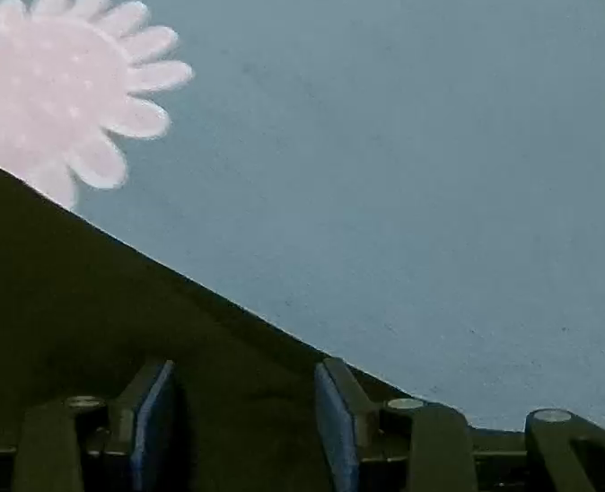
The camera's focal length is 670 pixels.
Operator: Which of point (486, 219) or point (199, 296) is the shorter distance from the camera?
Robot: point (199, 296)
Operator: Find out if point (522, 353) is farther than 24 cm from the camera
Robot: nope
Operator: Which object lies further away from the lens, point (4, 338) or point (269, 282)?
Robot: point (269, 282)
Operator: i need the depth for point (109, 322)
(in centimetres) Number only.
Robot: 16
